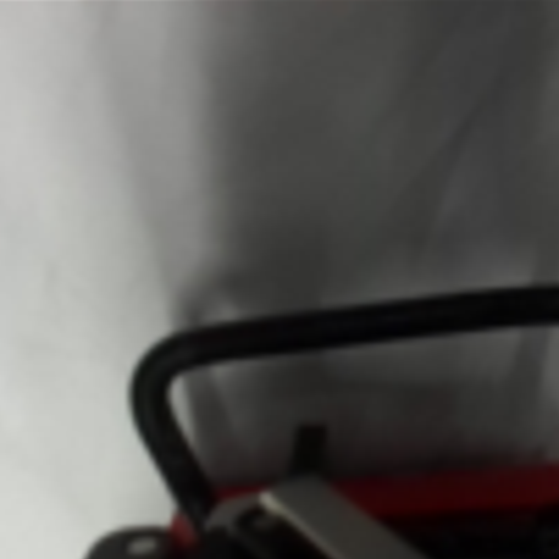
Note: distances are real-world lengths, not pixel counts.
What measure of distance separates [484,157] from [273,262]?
58 millimetres

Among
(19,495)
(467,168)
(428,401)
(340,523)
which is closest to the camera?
(340,523)

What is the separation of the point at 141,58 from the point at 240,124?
0.082 ft

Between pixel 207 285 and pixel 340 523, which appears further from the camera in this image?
pixel 207 285

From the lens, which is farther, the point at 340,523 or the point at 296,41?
the point at 296,41

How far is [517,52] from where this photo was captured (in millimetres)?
150

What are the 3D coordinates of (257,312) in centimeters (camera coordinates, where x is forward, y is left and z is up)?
(17.7, 0.5, -0.9)

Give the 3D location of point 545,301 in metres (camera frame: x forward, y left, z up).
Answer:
(0.135, -0.056, -0.004)

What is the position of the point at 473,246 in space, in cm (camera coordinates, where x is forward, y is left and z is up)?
(16.5, -4.9, 0.9)

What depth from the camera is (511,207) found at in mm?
161

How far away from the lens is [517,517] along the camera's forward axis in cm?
15.3

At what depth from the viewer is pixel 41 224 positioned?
175 millimetres

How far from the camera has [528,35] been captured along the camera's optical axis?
0.148 m

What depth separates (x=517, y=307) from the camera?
0.449ft

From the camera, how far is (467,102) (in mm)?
155

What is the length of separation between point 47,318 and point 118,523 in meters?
0.068

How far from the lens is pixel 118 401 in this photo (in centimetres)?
19.1

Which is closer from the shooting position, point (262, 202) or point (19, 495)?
point (262, 202)

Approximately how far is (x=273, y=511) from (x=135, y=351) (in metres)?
0.090

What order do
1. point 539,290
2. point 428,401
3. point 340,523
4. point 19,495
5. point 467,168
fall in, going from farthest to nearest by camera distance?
point 19,495 → point 428,401 → point 467,168 → point 539,290 → point 340,523

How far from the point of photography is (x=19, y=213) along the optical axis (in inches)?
6.89

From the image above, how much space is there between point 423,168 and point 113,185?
0.074m

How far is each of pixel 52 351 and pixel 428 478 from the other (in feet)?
0.354
